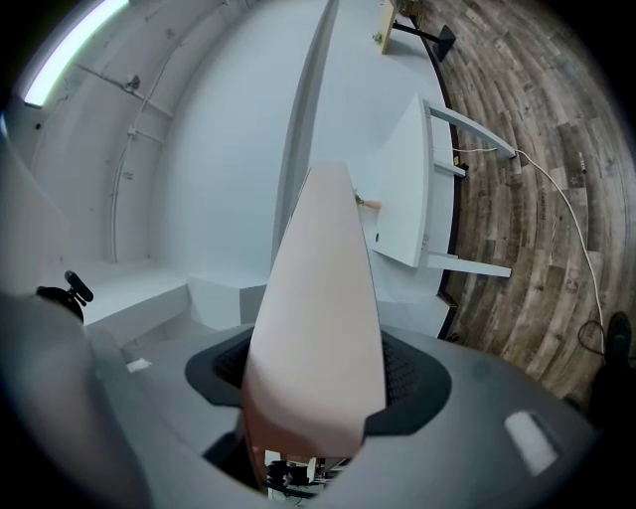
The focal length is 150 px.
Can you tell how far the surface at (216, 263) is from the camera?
About 111.9 centimeters.
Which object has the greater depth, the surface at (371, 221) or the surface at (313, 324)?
Looks like the surface at (371, 221).
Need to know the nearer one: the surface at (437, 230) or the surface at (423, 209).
That would be the surface at (423, 209).
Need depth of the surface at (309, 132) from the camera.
Depth: 105.1 centimeters.
